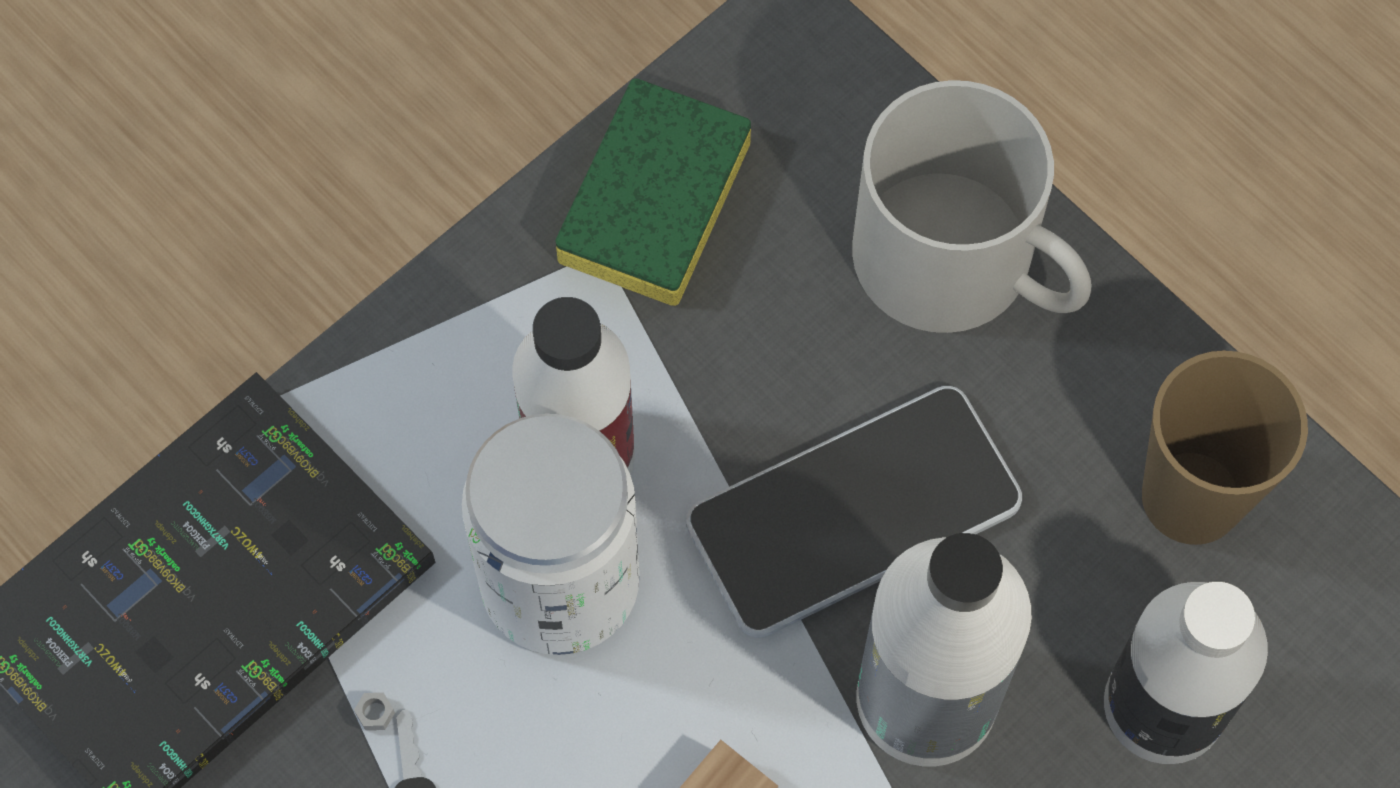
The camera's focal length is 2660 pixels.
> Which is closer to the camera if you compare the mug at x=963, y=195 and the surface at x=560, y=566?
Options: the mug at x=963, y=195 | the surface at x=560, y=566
the surface at x=560, y=566
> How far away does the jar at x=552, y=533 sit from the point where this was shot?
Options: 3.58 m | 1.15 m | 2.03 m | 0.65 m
1.15 m
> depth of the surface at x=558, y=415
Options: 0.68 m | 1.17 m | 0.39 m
1.17 m
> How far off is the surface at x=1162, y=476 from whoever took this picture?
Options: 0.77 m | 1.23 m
1.23 m
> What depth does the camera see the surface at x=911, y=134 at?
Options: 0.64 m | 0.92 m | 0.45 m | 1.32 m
1.32 m
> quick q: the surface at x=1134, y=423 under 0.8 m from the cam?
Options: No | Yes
No
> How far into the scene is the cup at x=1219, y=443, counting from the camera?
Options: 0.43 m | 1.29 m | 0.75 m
1.29 m
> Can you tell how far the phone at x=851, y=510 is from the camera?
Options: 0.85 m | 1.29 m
1.29 m
